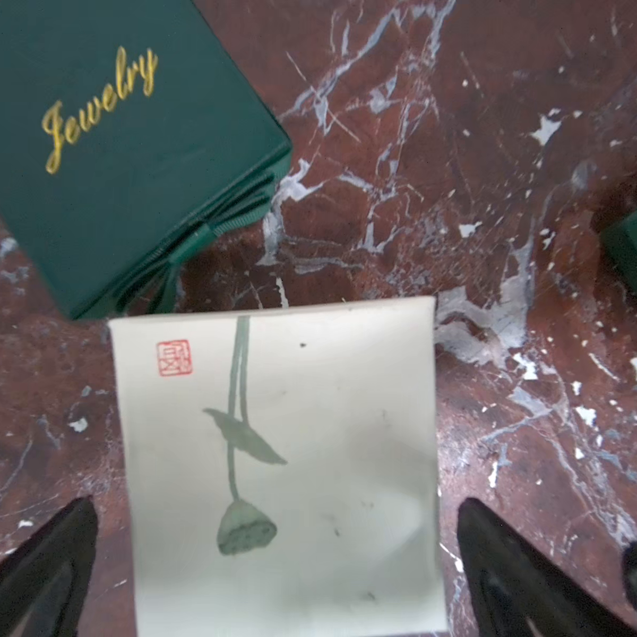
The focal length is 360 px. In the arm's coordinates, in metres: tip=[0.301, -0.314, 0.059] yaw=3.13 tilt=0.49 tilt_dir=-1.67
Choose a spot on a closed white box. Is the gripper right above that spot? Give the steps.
Closed white box: at (325, 442)
Where the gripper would land: (280, 515)
Gap right in the image ≈ 0.012 m
Gap up in the image ≈ 0.018 m
Image right, in the arm's axes = (cos(yaw), sin(yaw)) = (cos(3.13), sin(3.13)) = (-1.000, 0.012)
Image up, in the arm's axes = (-sin(yaw), cos(yaw)) = (-0.012, -1.000)
Move = gap right × image right + gap up × image up = 0.012 × (-1.000, 0.012) + 0.018 × (-0.012, -1.000) = (-0.012, -0.018) m
Target = tip + move = (0.301, -0.314) + (-0.012, -0.018) = (0.289, -0.332) m
Distance to move = √((-0.012)² + (-0.018)²) = 0.022 m
Lined up (within 0.02 m)? 0.022 ≥ 0.02, so no
